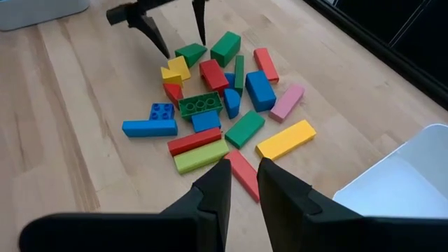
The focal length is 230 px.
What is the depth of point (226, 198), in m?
0.075
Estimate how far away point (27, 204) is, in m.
0.292
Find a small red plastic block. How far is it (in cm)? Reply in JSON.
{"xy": [193, 141], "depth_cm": 31.5}
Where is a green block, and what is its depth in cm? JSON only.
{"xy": [249, 124], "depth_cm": 34.3}
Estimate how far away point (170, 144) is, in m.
0.311
